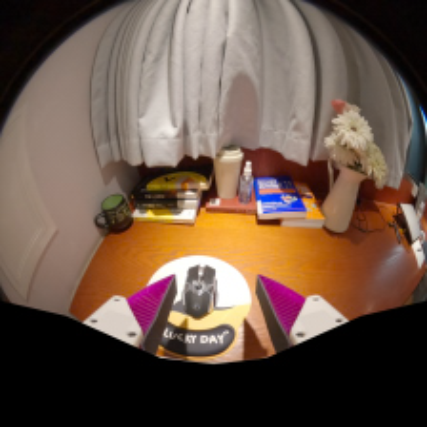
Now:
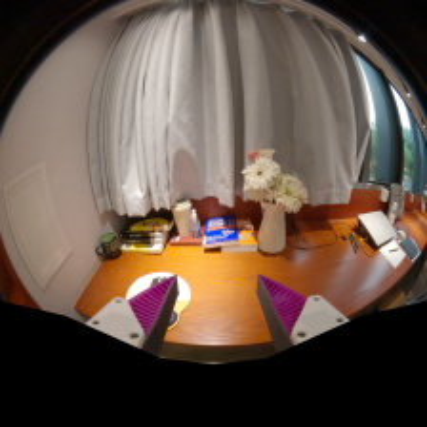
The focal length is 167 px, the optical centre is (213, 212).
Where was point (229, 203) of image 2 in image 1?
[303, 158]
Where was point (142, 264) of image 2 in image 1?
[165, 240]
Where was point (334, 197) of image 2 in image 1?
[391, 179]
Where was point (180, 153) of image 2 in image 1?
[240, 78]
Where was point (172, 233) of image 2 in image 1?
[208, 194]
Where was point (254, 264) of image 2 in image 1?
[321, 245]
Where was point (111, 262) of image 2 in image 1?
[117, 236]
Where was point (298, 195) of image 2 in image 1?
[385, 169]
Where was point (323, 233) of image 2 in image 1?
[373, 215]
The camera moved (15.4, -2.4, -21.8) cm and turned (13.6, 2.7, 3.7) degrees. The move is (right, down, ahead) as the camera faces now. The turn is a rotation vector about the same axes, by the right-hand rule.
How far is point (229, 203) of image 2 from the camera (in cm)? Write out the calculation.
In image 1: (303, 158)
Lens distortion: too large to triangulate
Depth by eye ≈ 63.5 cm
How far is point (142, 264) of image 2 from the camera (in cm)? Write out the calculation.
In image 1: (165, 240)
Lens distortion: too large to triangulate
Depth by eye ≈ 63.3 cm
